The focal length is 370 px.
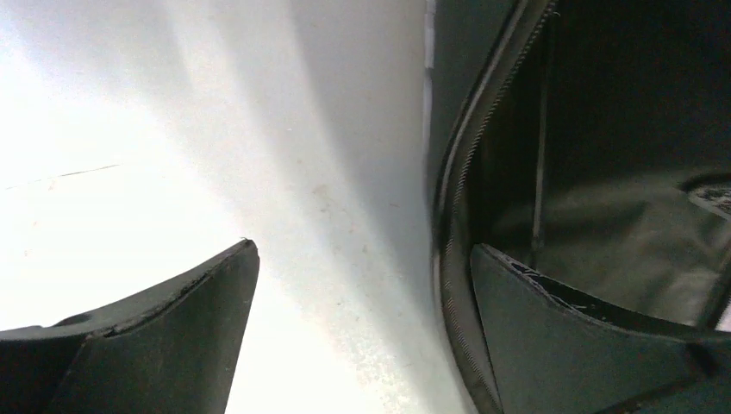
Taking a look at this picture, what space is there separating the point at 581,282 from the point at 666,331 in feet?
0.689

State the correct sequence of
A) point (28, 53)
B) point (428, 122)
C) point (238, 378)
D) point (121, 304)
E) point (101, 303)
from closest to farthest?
point (121, 304) < point (28, 53) < point (101, 303) < point (238, 378) < point (428, 122)

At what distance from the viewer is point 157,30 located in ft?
0.612

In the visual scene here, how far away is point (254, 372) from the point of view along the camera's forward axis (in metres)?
0.236

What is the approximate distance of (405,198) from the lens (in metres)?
0.269

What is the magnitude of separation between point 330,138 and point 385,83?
2.15 inches

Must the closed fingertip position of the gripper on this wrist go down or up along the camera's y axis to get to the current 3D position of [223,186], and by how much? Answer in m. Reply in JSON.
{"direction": "up", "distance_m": 0.030}

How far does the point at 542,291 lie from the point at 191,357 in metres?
0.091

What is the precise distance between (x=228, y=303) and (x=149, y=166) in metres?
0.115

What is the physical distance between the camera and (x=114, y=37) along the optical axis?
0.588 feet

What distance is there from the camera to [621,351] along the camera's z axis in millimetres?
62

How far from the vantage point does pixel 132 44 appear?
0.183 m

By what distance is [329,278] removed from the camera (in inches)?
9.88

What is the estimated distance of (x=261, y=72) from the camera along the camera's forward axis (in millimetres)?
212

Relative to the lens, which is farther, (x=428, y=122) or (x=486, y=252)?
(x=428, y=122)

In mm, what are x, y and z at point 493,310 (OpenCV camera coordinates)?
(42, 34, 122)

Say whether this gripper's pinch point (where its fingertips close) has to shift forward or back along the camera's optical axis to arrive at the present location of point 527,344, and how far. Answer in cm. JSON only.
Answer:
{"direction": "back", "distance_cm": 5.2}

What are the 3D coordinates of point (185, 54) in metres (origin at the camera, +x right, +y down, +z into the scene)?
(-0.096, -0.081, 0.194)

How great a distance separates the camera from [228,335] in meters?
0.118

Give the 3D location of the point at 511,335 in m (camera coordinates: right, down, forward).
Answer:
(0.042, 0.037, 0.108)

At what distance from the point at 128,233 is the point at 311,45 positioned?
0.148 m

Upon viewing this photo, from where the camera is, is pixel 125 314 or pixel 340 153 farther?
pixel 340 153

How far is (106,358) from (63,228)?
0.158 meters

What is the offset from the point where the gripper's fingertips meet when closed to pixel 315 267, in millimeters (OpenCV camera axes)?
(-33, 22, 95)

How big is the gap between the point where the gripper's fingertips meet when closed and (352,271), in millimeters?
112

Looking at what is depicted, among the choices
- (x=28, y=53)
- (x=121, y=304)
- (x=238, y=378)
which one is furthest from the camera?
(x=238, y=378)

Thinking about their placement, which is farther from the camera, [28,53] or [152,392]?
[28,53]
